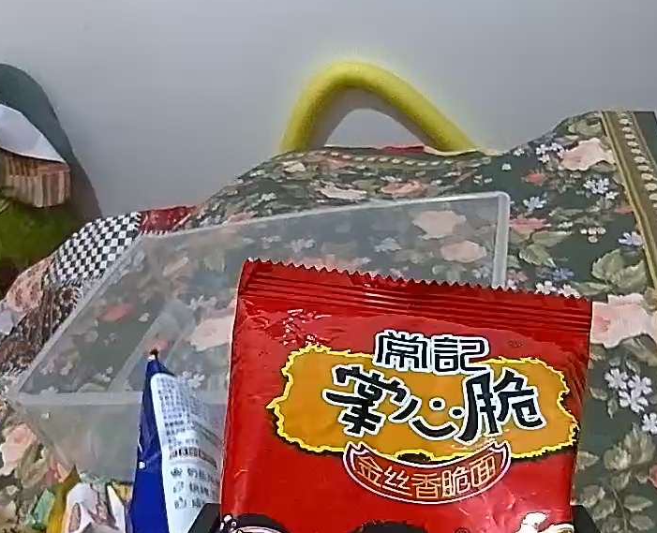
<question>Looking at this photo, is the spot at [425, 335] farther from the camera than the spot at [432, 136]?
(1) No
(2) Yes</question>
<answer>(1) No</answer>
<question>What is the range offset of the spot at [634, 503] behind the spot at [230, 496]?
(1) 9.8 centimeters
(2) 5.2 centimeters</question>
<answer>(1) 9.8 centimeters</answer>
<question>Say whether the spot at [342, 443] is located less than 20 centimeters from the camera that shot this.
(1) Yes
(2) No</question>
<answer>(1) Yes</answer>
